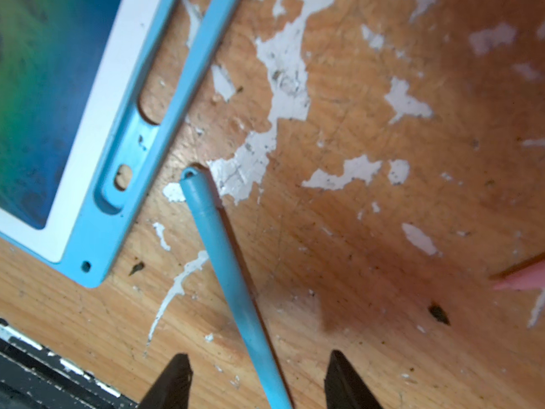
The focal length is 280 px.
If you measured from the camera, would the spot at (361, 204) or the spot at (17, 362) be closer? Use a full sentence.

Of the spot at (361, 204) and the spot at (17, 362), the shallower in depth is the spot at (361, 204).

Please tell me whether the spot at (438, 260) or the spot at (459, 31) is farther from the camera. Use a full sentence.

Looking at the spot at (438, 260) and the spot at (459, 31), the one further back is the spot at (438, 260).

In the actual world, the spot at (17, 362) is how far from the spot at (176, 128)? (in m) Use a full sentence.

A string stretched from the spot at (17, 362) to the spot at (176, 128) would measure 0.135 m.

